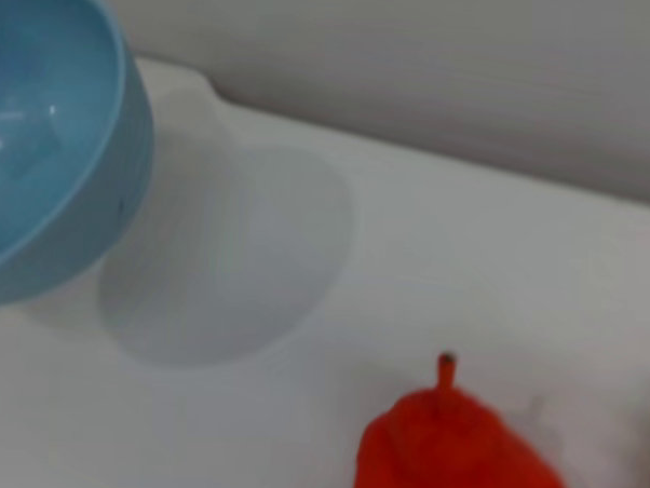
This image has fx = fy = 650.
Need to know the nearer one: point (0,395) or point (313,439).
point (313,439)
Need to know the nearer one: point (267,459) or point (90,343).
point (267,459)
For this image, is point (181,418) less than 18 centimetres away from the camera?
no
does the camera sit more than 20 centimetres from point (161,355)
yes
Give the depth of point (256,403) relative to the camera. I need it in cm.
35.4 centimetres
